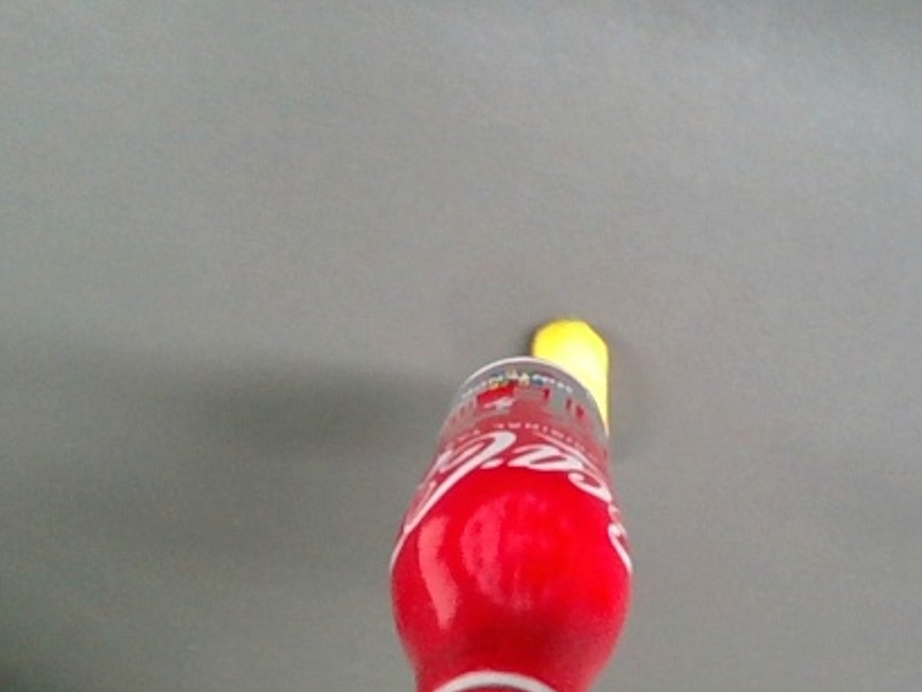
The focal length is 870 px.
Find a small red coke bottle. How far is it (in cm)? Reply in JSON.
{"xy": [508, 564], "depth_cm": 15.5}
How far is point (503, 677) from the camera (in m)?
0.130
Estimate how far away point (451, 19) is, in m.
0.467
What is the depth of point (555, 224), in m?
0.503
